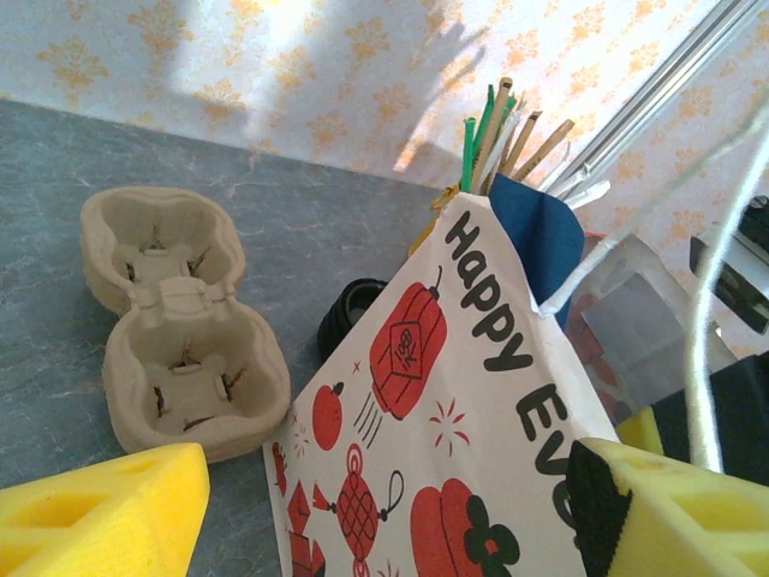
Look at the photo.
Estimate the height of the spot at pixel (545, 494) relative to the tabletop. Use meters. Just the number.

0.237

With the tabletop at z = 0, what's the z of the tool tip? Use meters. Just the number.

0.257

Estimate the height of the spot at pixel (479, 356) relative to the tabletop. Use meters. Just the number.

0.232

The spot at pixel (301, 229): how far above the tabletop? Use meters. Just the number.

0.000

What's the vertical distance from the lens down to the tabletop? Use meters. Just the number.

0.338

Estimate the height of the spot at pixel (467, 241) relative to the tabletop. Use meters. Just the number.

0.248

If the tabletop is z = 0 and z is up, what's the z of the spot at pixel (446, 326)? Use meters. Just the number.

0.222

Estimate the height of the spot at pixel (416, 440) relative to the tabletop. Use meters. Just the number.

0.185

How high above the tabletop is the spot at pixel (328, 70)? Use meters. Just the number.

0.110

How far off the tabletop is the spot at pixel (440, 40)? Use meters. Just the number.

0.190

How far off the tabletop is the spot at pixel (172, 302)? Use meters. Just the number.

0.069

